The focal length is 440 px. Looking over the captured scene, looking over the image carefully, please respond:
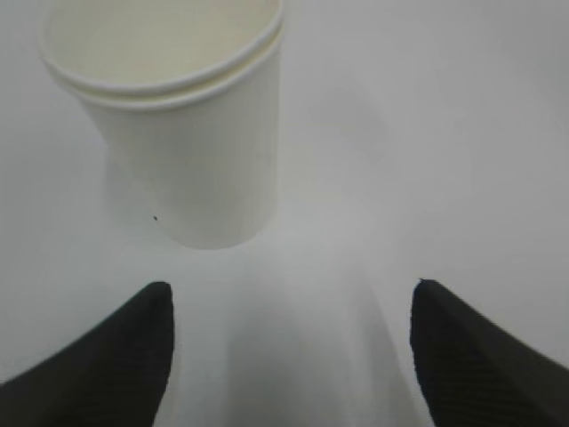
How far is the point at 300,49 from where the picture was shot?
0.255 m

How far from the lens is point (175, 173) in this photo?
13.8 centimetres

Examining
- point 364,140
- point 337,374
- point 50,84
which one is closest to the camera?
point 337,374

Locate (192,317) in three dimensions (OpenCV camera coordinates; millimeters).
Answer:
(-32, 41, 152)

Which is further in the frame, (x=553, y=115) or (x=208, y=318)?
(x=553, y=115)

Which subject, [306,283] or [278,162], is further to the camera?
[278,162]

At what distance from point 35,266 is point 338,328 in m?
0.117

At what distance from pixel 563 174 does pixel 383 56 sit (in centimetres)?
11.1

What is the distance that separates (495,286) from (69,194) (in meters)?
0.175

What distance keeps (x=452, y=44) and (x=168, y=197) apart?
188mm

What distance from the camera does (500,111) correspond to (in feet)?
0.690

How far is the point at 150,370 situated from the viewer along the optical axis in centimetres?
9.8

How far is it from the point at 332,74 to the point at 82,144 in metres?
0.133

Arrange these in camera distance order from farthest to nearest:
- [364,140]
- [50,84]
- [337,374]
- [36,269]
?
[50,84], [364,140], [36,269], [337,374]

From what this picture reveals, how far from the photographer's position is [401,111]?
0.215 m

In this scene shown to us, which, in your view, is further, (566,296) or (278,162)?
(278,162)

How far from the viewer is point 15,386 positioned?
0.071m

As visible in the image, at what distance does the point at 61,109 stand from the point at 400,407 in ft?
0.693

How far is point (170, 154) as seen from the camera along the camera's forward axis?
130mm

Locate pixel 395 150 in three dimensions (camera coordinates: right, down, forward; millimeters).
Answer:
(50, -22, 198)

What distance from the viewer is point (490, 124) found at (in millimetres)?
205

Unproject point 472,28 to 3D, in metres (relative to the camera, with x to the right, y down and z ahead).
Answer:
(0.110, -0.100, 0.258)

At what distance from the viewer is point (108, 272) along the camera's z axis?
6.54 inches
